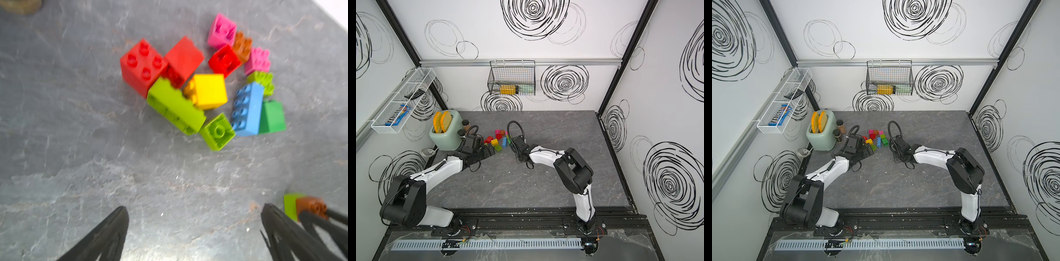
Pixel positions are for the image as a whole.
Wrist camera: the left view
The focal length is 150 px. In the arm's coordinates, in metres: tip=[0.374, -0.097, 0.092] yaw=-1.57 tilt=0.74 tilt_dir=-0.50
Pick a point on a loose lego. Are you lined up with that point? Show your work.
Loose lego: pixel (208, 90)
Spot straight below the gripper: (165, 189)
Gap right in the picture ≈ 0.039 m
Gap up in the picture ≈ 0.104 m
Picture right, in the arm's axes = (cos(yaw), sin(yaw)) = (cos(-1.57), sin(-1.57)) = (0.001, -1.000)
Picture up, in the arm's axes = (-sin(yaw), cos(yaw)) = (1.000, 0.001)
Move = gap right * picture right + gap up * picture up = 0.039 * (0.001, -1.000) + 0.104 * (1.000, 0.001) = (0.104, -0.039) m
New position = tip + move = (0.374, -0.097) + (0.104, -0.039) = (0.478, -0.136) m
Length of the move = sqrt(0.104^2 + (-0.039)^2) = 0.111 m
Lined up (within 0.02 m)? 0.111 >= 0.02, so no
